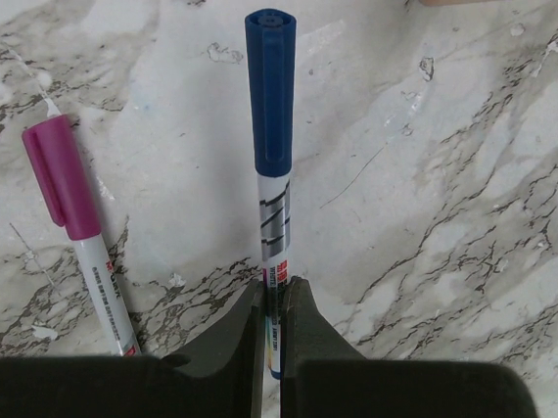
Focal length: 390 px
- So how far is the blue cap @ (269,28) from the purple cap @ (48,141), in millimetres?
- The Euclidean distance from the blue cap @ (269,28) to the purple cap @ (48,141) measures 87 mm.
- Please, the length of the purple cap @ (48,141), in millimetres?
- In the real world, the longest dimension of the purple cap @ (48,141) is about 40 mm.
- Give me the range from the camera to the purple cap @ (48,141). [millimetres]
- Judging by eye, the purple cap @ (48,141) is 123 mm from the camera.
